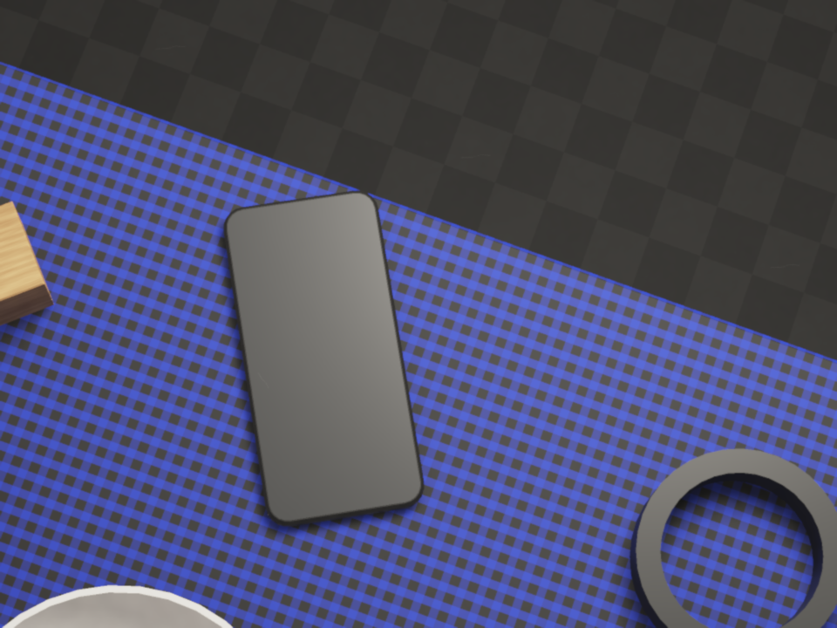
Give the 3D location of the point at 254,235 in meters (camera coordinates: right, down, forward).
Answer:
(-0.079, -0.038, 1.165)

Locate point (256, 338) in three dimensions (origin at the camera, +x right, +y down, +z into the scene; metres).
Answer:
(-0.077, 0.012, 1.153)

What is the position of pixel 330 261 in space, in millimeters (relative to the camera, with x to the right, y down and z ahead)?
(-43, -25, 1163)

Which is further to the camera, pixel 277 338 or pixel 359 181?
pixel 359 181

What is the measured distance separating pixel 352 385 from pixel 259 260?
2.98 inches

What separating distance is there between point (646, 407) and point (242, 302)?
7.87 inches

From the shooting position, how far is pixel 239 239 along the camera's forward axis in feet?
3.818

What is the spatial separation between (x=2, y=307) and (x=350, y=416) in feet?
0.560

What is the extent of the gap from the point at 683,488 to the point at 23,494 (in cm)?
31.0

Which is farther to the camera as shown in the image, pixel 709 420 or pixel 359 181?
pixel 359 181

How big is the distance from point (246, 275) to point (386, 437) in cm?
10.4

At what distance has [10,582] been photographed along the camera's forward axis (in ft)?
3.708

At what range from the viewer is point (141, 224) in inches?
46.15

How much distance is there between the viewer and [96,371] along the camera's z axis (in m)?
1.155

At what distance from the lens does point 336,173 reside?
213.4cm

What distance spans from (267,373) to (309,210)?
0.083 metres

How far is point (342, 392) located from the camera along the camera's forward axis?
3.768 ft

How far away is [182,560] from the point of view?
1136 mm

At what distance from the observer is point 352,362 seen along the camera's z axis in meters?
1.152

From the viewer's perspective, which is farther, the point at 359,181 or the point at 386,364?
the point at 359,181

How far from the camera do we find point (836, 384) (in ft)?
3.829
